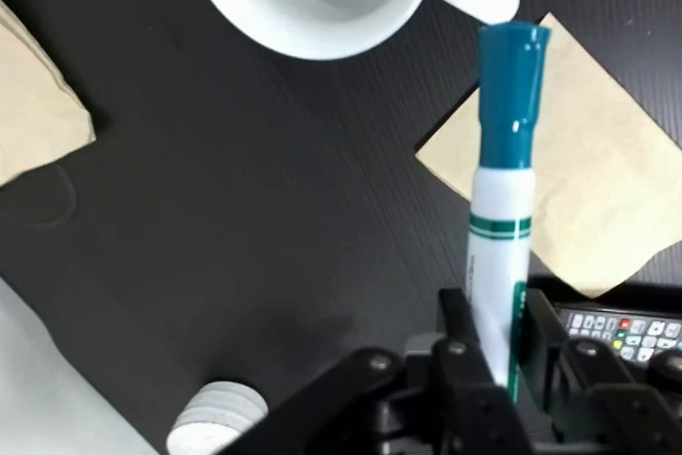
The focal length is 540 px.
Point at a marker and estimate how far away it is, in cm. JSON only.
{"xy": [512, 42], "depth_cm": 12.7}
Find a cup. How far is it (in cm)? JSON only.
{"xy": [320, 30], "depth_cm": 21.7}
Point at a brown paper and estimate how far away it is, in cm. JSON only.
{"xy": [4, 118], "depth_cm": 33.2}
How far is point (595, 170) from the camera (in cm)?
33.0
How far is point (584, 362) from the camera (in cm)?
12.3
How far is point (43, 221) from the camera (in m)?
0.384
